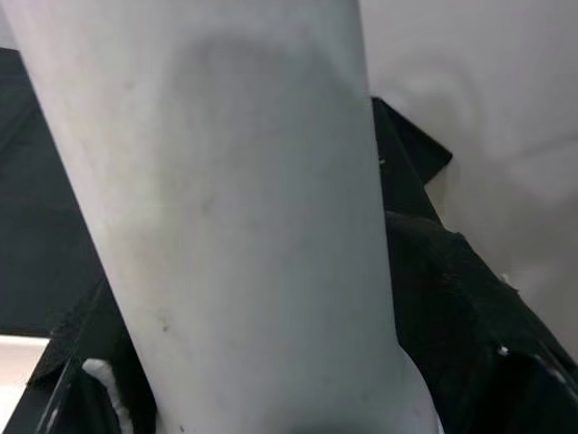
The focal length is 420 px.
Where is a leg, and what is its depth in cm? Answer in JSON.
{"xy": [224, 201], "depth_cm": 5.1}
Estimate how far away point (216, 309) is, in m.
0.053
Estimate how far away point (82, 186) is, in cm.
5.6
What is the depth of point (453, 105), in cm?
42.3
